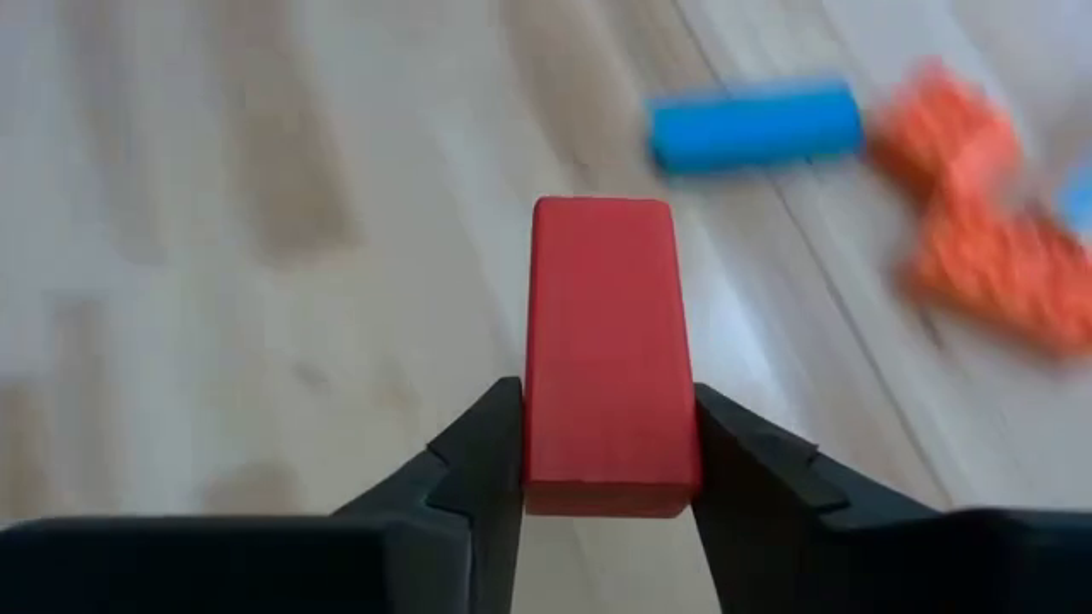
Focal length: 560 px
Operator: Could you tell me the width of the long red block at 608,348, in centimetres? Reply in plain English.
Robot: Probably around 2.8 centimetres.
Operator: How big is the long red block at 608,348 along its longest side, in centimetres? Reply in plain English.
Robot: 6.2 centimetres.
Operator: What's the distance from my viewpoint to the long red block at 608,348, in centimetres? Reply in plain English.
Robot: 9.8 centimetres.
